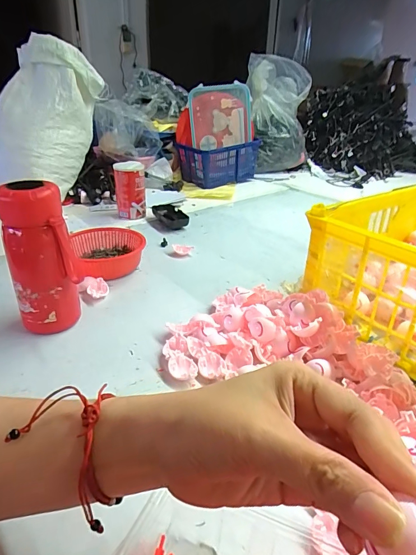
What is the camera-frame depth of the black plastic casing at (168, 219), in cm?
83.4
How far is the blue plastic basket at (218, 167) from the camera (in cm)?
114.1
